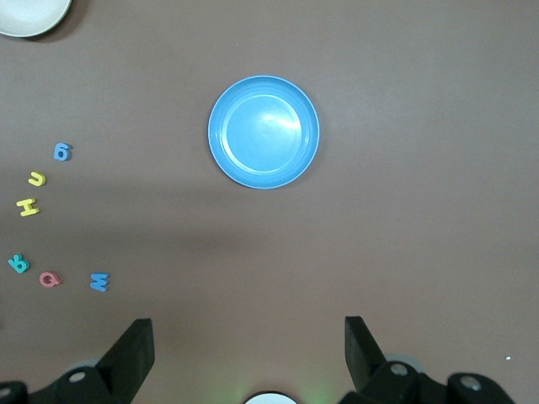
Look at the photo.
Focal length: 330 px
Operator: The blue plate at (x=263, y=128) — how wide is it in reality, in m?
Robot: approximately 0.196m
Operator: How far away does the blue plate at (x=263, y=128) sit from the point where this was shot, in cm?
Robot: approximately 59.3cm
